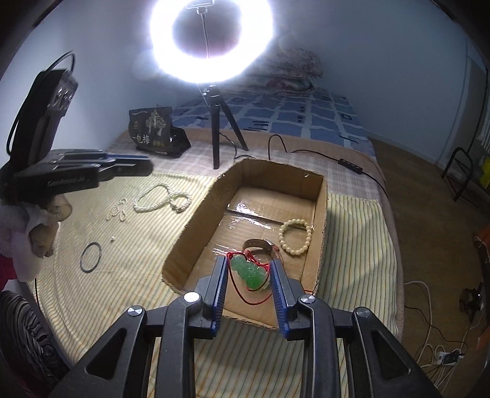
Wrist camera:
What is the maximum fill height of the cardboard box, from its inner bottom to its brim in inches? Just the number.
2.2
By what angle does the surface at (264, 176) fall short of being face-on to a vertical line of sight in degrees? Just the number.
81
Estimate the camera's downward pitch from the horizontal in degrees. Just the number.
44
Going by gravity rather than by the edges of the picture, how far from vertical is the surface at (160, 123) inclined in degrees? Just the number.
19
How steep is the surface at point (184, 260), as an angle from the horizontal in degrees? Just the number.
80
